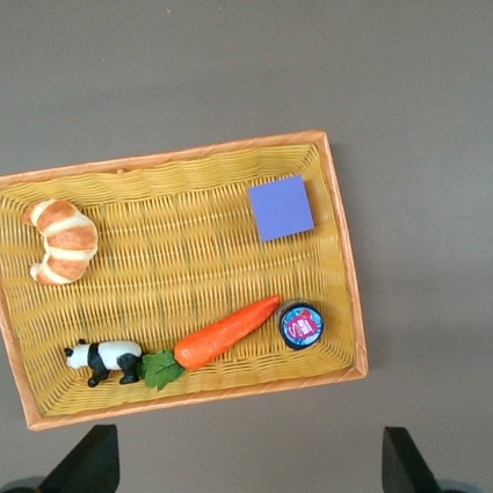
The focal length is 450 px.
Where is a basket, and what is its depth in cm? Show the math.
Pixel: (180, 260)
Edges: (150, 156), (189, 402)
Span in pixels = sqrt((189 - 150)^2 + (402 - 156)^2) = 249 px
True span ≈ 27.8 cm
Distance from the camera = focal length * true span / span in pixels = 450 * 27.8 / 249 = 50.2 cm
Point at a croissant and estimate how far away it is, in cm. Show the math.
Pixel: (67, 231)
Edges: (55, 199), (68, 282)
Span in pixels = sqrt((68 - 55)^2 + (282 - 199)^2) = 84 px
True span ≈ 9.5 cm
Distance from the camera = focal length * true span / span in pixels = 450 * 9.5 / 84 = 50.9 cm
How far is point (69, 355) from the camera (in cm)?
53.2
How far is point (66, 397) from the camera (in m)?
0.54
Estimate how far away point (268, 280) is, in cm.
56.0
